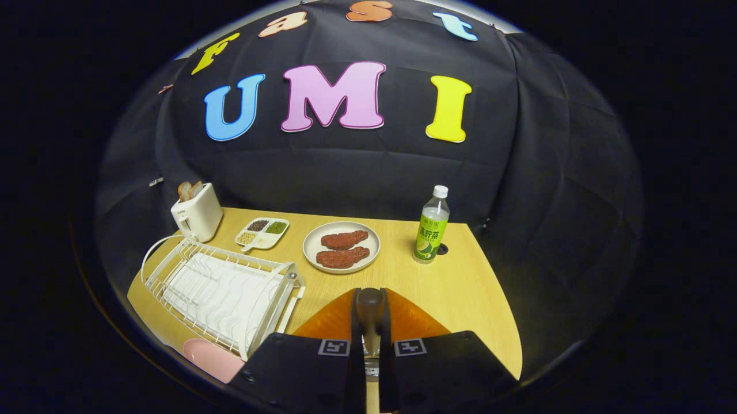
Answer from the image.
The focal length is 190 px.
1. Now determine: the spot at pixel (461,233) or the spot at pixel (280,184), which is farther from the camera?
the spot at pixel (280,184)
2. Now determine: the spot at pixel (430,268) or the spot at pixel (506,161), which is farther from the camera?
the spot at pixel (506,161)
3. Now determine: the spot at pixel (476,306) or the spot at pixel (334,175), which is farther from the camera?
the spot at pixel (334,175)
4. what depth is the spot at pixel (411,282) at
36.3 cm
5. What is the Euclidean distance between the spot at pixel (411,282) and the spot at pixel (476,306)?
15.4 cm
